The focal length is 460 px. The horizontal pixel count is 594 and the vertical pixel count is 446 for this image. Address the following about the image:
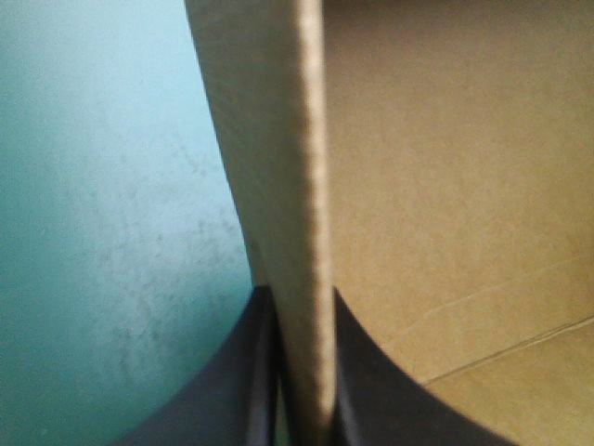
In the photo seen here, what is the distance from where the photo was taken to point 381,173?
0.621 feet

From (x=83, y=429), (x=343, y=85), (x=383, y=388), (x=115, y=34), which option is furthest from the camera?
(x=115, y=34)

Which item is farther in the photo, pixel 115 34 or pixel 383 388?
pixel 115 34

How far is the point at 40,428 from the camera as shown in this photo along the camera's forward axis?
28.1 cm

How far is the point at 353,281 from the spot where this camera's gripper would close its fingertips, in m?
0.082

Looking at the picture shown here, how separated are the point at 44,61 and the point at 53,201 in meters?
0.123

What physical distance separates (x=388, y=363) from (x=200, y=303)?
0.889ft

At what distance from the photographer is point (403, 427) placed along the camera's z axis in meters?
0.061

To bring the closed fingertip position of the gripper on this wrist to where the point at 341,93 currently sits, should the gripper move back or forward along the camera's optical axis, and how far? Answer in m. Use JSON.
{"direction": "forward", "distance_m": 0.057}

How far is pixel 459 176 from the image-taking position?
0.654 ft

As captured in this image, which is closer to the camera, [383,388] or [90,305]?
[383,388]

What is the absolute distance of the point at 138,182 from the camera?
14.04 inches

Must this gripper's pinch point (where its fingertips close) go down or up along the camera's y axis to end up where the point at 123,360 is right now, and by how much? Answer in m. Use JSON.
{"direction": "down", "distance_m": 0.075}

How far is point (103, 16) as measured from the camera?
40.8 cm

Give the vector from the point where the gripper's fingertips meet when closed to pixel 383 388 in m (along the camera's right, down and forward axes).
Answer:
(0.013, -0.002, -0.048)

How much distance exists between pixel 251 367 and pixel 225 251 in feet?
0.914

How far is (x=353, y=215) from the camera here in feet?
0.625

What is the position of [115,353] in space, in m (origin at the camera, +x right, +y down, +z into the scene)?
(-0.118, 0.102, 0.307)

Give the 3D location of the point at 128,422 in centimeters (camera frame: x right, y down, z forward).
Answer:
(-10.5, 14.1, 29.5)

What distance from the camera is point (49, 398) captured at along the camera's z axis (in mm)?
288

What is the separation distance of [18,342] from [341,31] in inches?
10.85

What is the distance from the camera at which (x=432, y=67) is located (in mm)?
183

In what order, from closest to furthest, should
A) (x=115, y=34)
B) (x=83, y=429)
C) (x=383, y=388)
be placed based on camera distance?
(x=383, y=388) < (x=83, y=429) < (x=115, y=34)

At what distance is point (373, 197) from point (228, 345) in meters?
0.117

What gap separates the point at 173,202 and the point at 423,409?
31.4 cm

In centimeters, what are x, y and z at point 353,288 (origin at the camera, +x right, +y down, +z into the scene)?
(2.6, 3.8, 19.9)
